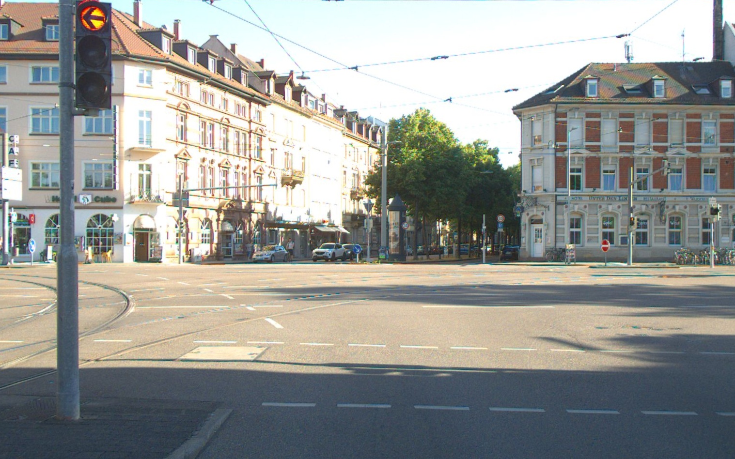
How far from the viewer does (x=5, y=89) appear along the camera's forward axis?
5795cm

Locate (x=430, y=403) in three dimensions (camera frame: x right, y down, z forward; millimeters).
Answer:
(573, 1518, 7141)

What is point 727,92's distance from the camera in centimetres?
5845

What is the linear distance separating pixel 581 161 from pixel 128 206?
33428 mm

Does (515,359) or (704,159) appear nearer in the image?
(515,359)

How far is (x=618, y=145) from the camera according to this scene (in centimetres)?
5749

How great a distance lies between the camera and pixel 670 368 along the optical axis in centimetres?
928

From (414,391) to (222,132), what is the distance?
208ft

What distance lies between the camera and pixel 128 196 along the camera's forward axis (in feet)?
189

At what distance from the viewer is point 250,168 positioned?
7375cm

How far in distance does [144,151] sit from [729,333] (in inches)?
2012

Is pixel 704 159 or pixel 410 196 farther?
pixel 410 196

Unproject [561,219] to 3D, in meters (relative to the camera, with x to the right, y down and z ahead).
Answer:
(14.33, -0.69, 57.44)

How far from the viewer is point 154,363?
8.86 meters

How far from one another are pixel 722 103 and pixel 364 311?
50.2m

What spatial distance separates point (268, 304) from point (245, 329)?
4.64 m

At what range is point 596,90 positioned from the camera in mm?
57815

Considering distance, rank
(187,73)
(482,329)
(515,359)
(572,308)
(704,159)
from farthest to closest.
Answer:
1. (187,73)
2. (704,159)
3. (572,308)
4. (482,329)
5. (515,359)

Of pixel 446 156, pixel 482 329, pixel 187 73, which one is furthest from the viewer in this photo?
pixel 446 156

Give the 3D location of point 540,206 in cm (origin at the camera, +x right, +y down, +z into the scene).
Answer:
(1294, -162, 5810)

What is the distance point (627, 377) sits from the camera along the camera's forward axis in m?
8.59

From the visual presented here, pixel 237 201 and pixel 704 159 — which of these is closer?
pixel 704 159

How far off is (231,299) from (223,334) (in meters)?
6.47
